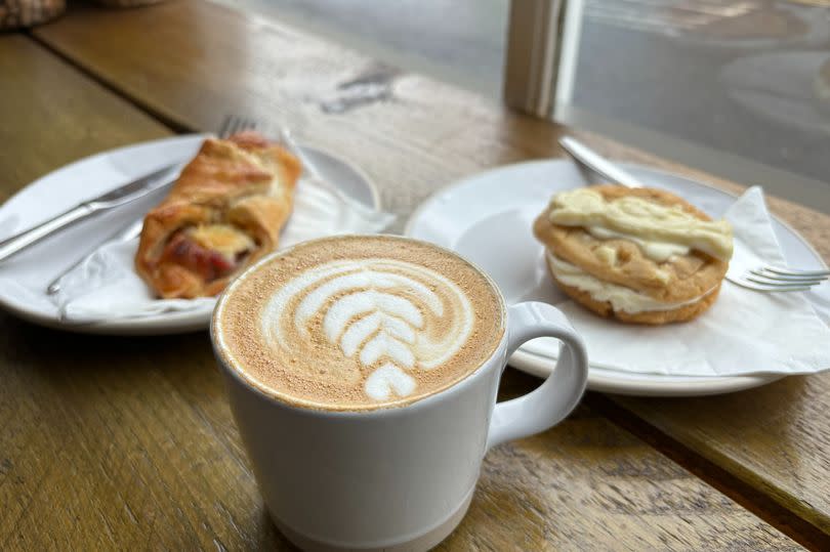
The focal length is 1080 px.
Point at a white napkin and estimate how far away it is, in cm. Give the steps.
Location: (136, 298)
Edges: (56, 304), (391, 215)
Apparent span = sqrt((391 - 56)^2 + (304 - 215)^2) = 347 px
True span ≈ 14.8 cm
Distance = focal length * true span / apparent span = 1080 * 14.8 / 347 = 46.1 cm
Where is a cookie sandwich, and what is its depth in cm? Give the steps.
Location: (635, 253)
Edges: (533, 228), (725, 273)
Apparent span = sqrt((725 - 533)^2 + (273 - 228)^2) = 197 px
True span ≈ 8.0 cm
Distance = focal length * true span / apparent span = 1080 * 8.0 / 197 = 43.9 cm
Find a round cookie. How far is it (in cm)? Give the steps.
Location: (635, 264)
Edges: (533, 227), (717, 293)
Apparent span = sqrt((717 - 533)^2 + (293 - 227)^2) = 195 px
True span ≈ 7.8 cm
Distance = focal length * true span / apparent span = 1080 * 7.8 / 195 = 43.2 cm
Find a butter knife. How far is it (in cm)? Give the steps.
Location: (598, 163)
Edges: (559, 139), (641, 186)
Apparent span = sqrt((641 - 559)^2 + (186 - 139)^2) = 95 px
True span ≈ 4.6 cm
Distance = focal length * true span / apparent span = 1080 * 4.6 / 95 = 52.3 cm
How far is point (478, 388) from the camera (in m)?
0.329
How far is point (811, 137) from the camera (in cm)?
59.2
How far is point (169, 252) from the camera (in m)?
0.462
